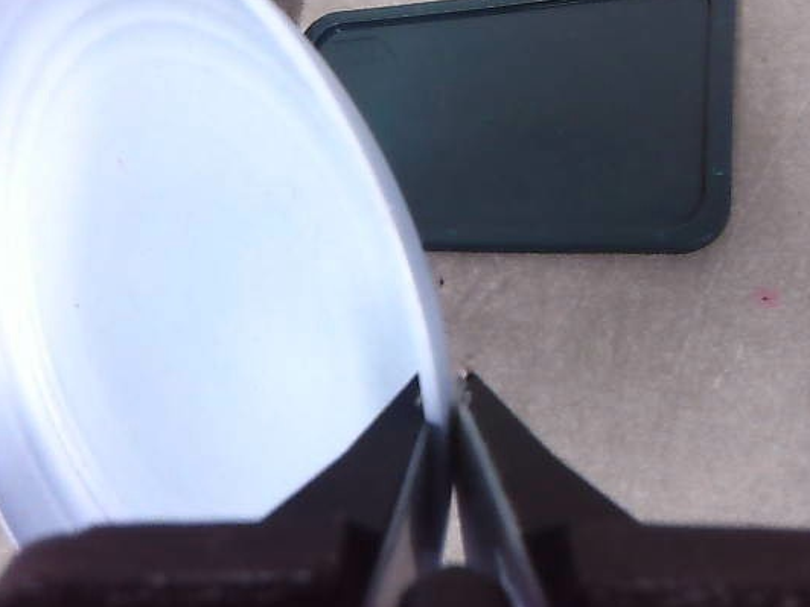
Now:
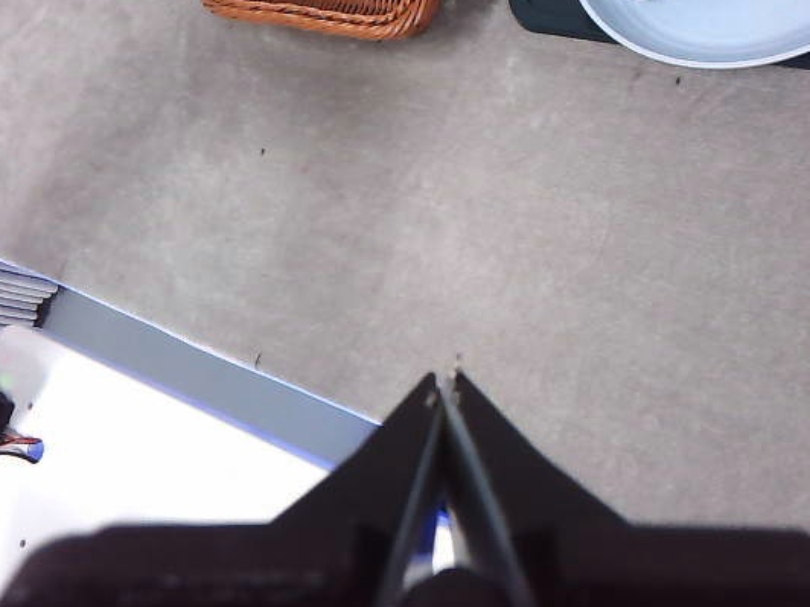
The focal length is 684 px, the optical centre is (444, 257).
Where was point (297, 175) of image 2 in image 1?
hidden
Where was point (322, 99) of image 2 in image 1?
hidden
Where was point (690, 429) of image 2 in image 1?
out of view
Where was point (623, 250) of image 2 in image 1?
hidden
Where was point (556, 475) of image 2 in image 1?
on the gripper
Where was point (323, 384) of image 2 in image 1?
out of view
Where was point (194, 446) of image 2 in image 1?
out of view
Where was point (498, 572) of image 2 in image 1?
on the gripper
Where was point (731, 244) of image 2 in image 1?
hidden
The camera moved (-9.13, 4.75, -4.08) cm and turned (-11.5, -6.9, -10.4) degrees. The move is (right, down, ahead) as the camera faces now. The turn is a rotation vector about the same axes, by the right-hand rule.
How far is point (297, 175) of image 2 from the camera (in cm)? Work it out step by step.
In image 1: hidden, so can't triangulate
Depth by eye: about 50.5 cm
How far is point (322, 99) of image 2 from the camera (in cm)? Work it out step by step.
In image 1: hidden, so can't triangulate
Depth by eye: about 51.2 cm
